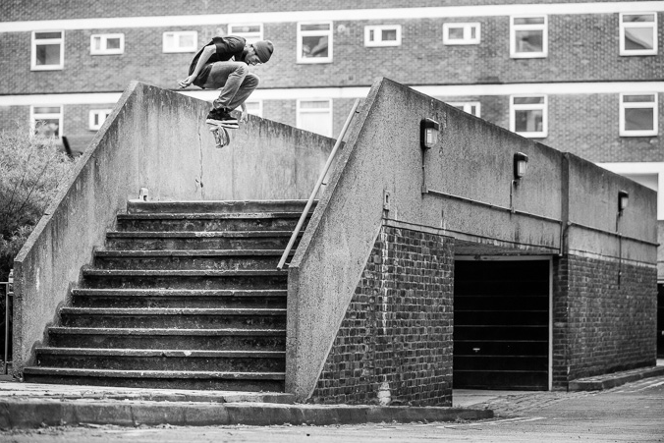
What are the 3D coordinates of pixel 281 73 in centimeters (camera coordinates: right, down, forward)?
(-179, -525, 4415)

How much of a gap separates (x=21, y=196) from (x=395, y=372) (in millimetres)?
6775

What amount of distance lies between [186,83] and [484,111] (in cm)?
3091

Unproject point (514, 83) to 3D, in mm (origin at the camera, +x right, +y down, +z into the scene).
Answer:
(6270, -4732, 42965)

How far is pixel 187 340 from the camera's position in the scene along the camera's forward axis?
39.1ft

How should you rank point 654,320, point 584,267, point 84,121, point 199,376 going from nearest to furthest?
point 199,376, point 584,267, point 654,320, point 84,121

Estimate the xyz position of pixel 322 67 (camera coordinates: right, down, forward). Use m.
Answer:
(-0.33, -5.41, 43.81)

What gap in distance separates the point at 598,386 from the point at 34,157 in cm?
992

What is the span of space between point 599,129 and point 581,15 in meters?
3.96

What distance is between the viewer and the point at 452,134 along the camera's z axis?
51.7 feet

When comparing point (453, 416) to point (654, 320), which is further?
point (654, 320)

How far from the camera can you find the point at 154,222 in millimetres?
13766

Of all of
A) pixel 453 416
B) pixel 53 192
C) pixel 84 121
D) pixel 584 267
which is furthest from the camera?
pixel 84 121

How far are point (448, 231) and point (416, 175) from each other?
50.3 inches

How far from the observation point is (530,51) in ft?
141

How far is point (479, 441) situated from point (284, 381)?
2.11 m

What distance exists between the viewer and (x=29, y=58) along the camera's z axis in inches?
1819

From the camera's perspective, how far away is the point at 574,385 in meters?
20.5

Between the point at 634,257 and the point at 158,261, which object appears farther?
the point at 634,257

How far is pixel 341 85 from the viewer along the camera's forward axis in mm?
43653

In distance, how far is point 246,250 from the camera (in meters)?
12.9

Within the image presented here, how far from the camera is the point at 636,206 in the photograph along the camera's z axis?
25703mm

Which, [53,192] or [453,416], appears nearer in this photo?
[453,416]
